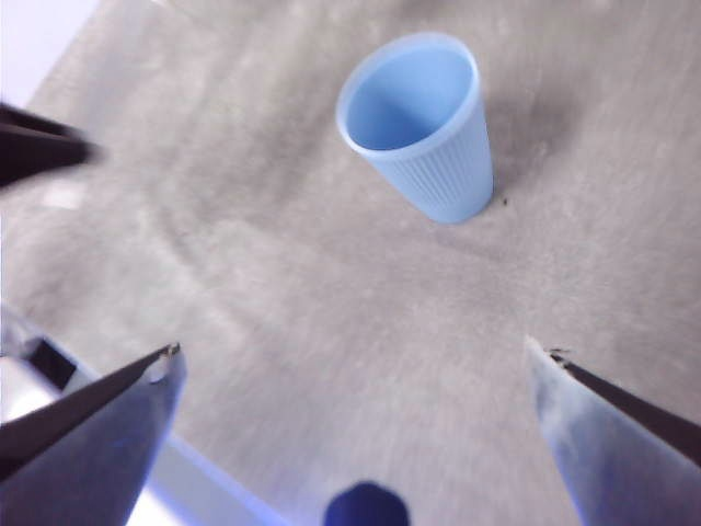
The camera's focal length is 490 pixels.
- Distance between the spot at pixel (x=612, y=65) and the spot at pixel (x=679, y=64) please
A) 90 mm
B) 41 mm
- B) 41 mm
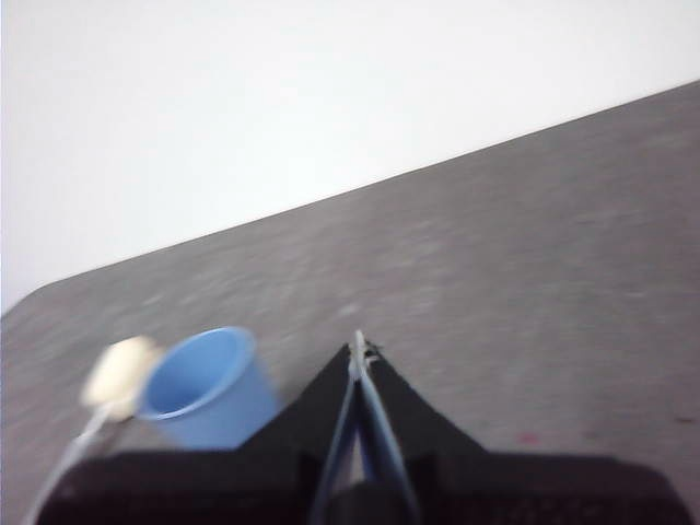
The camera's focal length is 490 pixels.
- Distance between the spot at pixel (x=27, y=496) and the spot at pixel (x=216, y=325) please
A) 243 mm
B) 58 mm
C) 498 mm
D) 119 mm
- A) 243 mm
